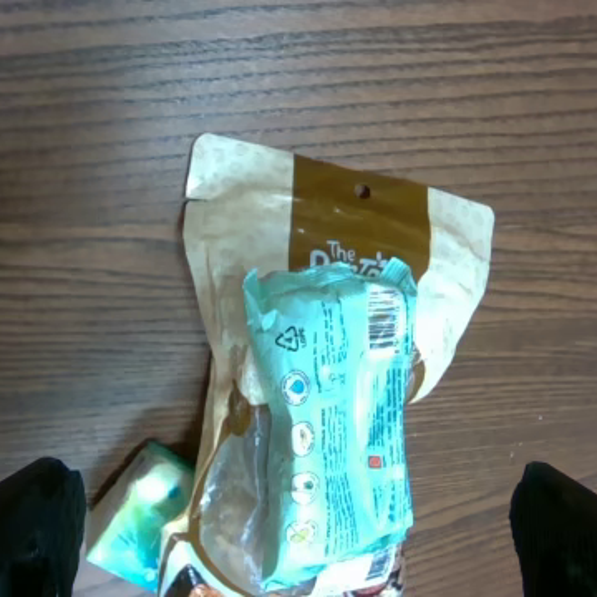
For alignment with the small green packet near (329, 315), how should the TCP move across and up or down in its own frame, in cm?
Right: 1.7 cm and down: 2.3 cm
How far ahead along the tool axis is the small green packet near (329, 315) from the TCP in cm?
10.9 cm
